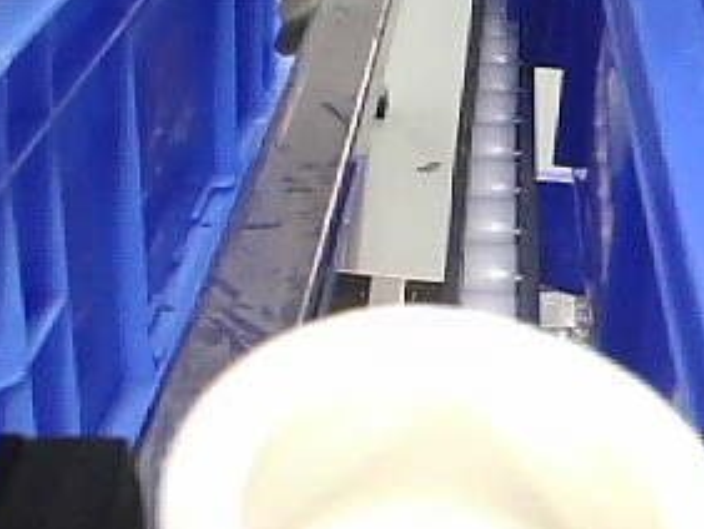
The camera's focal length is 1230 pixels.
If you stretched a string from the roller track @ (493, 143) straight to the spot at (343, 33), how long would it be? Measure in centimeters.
Around 12.8 cm
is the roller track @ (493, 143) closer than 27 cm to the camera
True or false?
False
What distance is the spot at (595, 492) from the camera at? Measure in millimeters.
Around 93 mm
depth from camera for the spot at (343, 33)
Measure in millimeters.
Around 614 mm
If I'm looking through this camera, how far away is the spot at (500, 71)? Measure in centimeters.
Around 57.1 cm
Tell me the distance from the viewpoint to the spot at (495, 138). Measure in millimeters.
Around 527 mm
